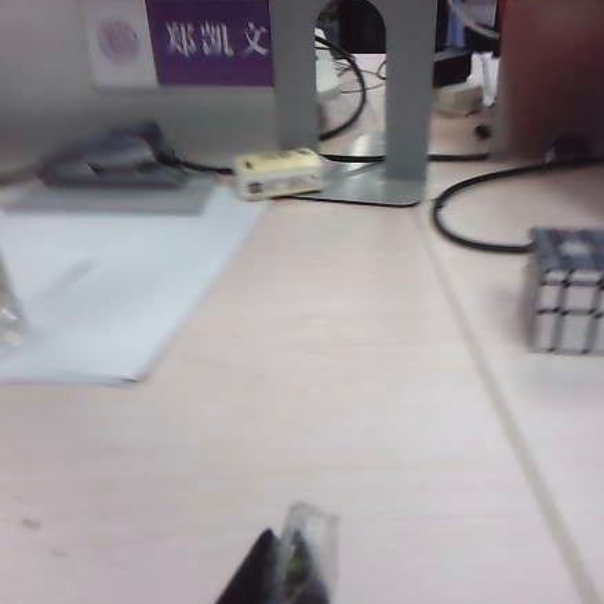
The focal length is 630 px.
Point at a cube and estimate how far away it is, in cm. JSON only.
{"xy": [586, 273], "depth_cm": 35.1}
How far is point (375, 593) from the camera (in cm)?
24.8
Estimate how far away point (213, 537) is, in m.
0.27
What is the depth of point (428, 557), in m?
0.26
